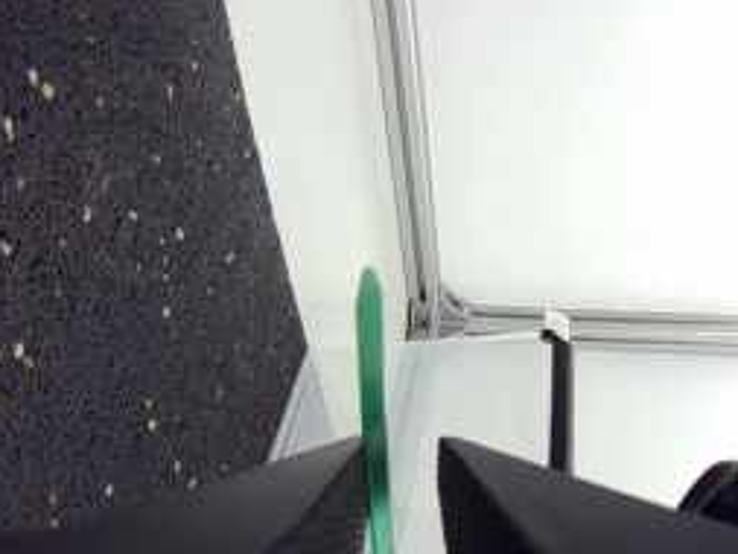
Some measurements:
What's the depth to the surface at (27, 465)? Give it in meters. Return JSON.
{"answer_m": 0.194}
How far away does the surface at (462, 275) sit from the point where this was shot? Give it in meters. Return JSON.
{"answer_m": 0.910}
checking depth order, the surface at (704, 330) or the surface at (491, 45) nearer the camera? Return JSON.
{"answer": "surface at (491, 45)"}
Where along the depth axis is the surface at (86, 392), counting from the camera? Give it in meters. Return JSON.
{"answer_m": 0.228}
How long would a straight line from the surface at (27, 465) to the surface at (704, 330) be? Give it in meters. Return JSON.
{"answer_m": 0.871}
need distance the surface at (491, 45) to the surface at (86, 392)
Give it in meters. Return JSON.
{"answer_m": 0.597}
